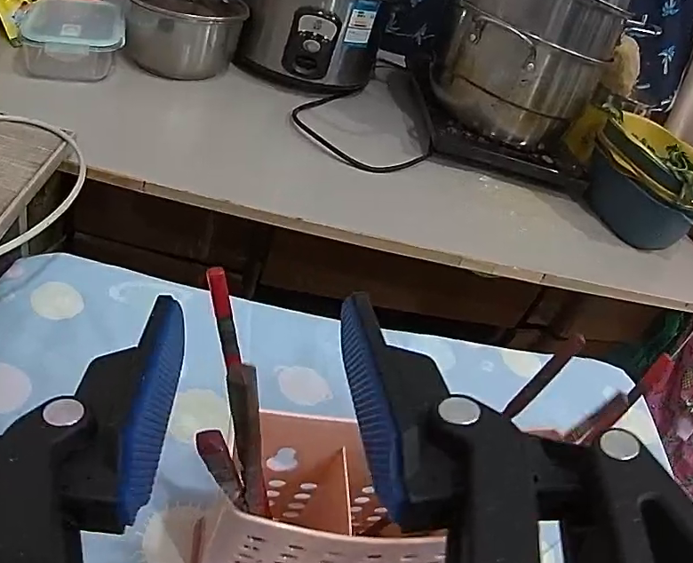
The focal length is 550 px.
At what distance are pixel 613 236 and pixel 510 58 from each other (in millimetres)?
319

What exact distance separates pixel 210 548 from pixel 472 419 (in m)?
0.230

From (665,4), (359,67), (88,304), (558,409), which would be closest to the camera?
(88,304)

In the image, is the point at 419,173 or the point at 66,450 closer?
the point at 66,450

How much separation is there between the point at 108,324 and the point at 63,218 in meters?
0.325

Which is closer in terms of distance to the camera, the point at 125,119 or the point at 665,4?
the point at 125,119

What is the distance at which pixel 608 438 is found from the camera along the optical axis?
7.8 centimetres

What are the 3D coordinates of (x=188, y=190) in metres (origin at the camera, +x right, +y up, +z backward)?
(-0.163, 0.093, -0.545)

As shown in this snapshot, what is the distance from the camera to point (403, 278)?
75.3cm

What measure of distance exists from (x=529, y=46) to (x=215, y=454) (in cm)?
68.5

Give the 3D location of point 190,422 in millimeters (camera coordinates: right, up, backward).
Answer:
(-113, -110, -394)

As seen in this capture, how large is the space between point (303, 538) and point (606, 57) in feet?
2.535

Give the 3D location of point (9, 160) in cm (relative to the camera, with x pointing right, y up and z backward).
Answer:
(-31.8, 10.4, -43.8)

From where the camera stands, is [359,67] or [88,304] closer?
[88,304]

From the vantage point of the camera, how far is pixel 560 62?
677mm

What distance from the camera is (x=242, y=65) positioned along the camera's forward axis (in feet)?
2.681

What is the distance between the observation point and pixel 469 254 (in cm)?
62.1

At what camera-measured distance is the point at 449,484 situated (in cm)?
7.7

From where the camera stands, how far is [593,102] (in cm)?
83.9

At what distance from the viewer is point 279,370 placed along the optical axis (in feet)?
1.506

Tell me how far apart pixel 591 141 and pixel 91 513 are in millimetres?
927

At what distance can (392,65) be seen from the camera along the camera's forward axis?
1.034 m

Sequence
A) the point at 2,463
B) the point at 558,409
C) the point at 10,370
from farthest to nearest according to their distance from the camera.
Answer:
the point at 558,409 > the point at 10,370 > the point at 2,463
